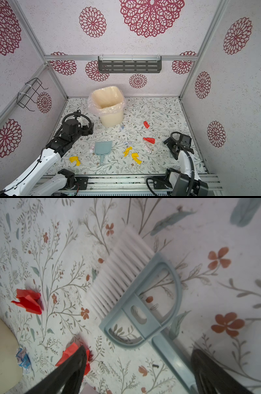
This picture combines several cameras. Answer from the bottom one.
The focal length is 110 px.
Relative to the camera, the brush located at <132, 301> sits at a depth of 11.4 cm.
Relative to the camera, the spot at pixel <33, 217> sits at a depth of 18.7 cm.
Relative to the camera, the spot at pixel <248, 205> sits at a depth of 6.0 cm.
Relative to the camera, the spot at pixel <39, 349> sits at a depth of 27.6 cm.
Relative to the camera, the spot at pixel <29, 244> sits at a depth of 20.9 cm.
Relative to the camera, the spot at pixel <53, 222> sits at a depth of 16.2 cm.
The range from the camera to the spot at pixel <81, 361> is 9.5 cm.
